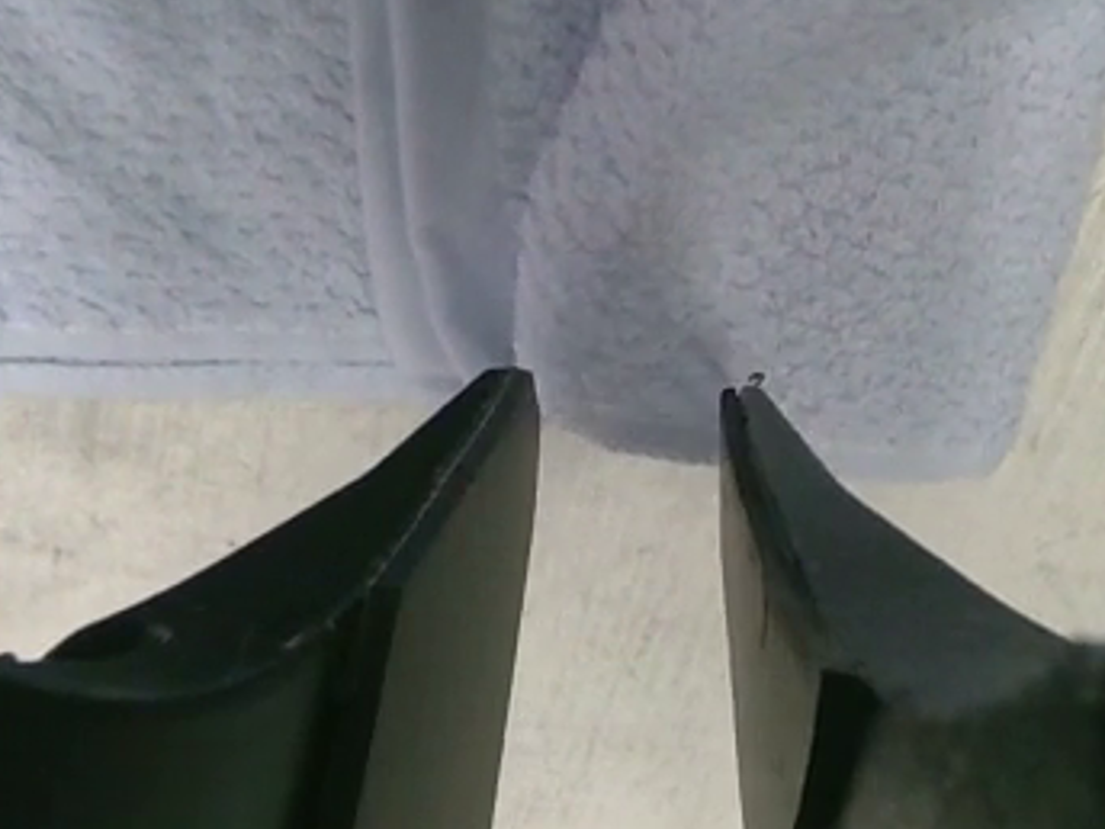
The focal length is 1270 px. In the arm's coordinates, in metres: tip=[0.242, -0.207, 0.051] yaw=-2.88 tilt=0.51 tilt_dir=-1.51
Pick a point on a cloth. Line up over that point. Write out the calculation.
Cloth: at (46, 88)
Going straight down, the gripper lands at: (614, 349)
Offset right in the picture ≈ -0.073 m
Offset up in the picture ≈ 0.031 m
Picture right, in the arm's axes = (cos(yaw), sin(yaw)) = (cos(-2.88), sin(-2.88)) = (-0.966, -0.259)
Picture up, in the arm's axes = (-sin(yaw), cos(yaw)) = (0.259, -0.966)
Move = offset right × picture right + offset up × picture up = -0.073 × (-0.966, -0.259) + 0.031 × (0.259, -0.966) = (0.079, -0.011) m
New position = tip + move = (0.242, -0.207) + (0.079, -0.011) = (0.321, -0.218) m
Length of the move = √(0.079² + (-0.011)²) = 0.080 m
Lined up before the move (within 0.02 m)? 0.080 ≥ 0.02, so no
